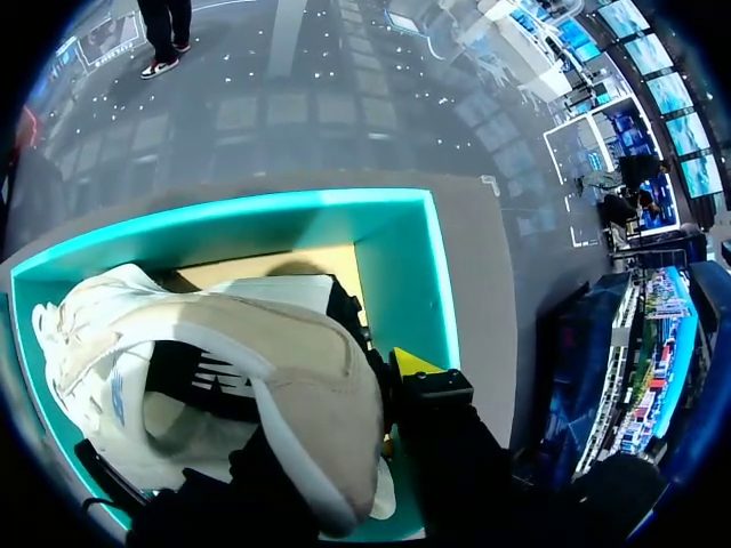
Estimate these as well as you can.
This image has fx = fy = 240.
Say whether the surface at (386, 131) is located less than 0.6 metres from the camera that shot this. Yes.
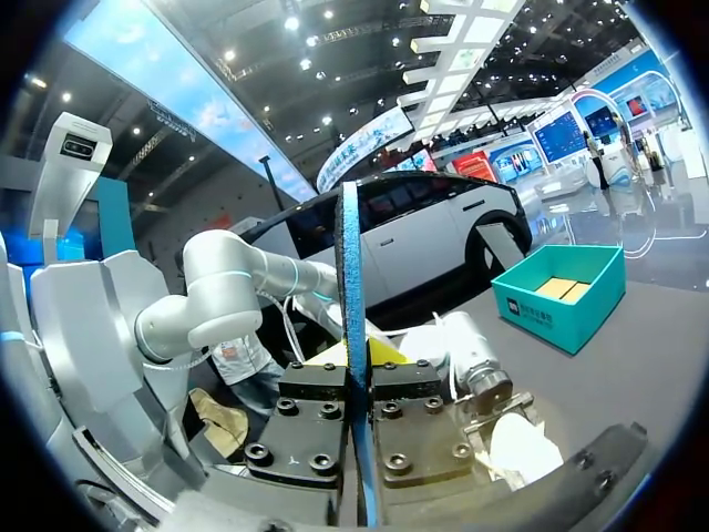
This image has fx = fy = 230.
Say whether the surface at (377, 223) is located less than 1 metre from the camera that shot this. No.
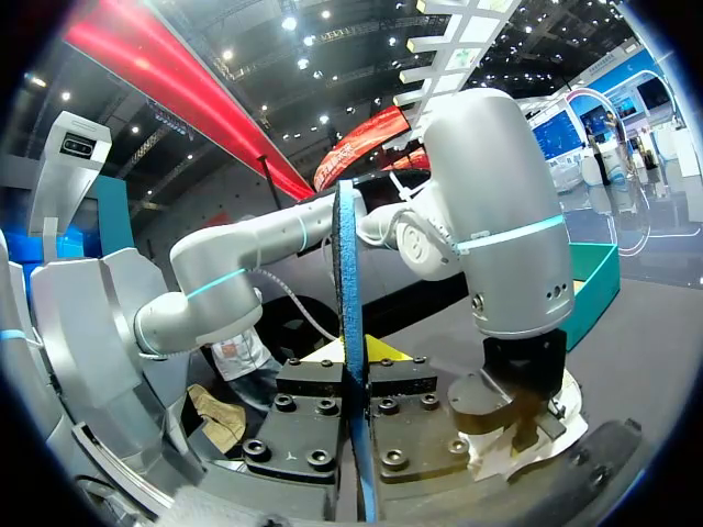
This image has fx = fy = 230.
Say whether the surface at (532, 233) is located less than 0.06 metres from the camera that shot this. No.
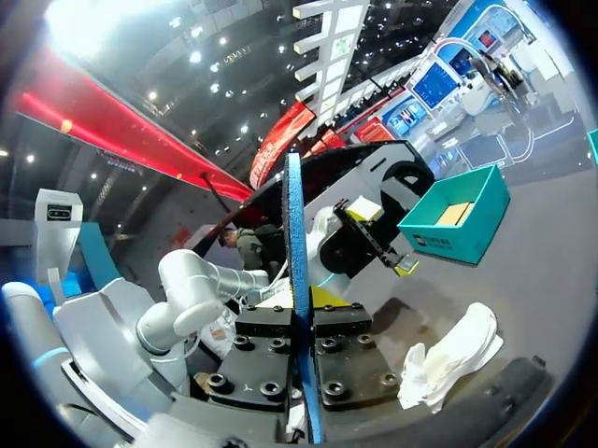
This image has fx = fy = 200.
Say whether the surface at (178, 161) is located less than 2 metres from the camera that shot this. No.
